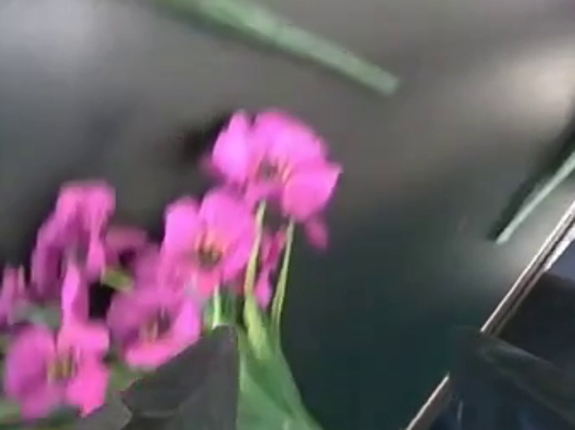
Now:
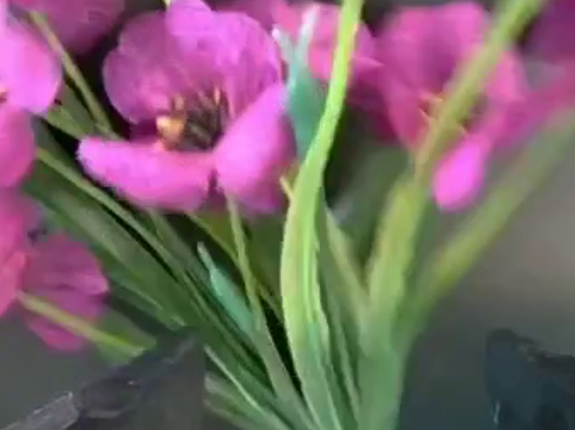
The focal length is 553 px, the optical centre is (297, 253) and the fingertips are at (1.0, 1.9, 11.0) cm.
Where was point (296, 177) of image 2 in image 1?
[212, 309]
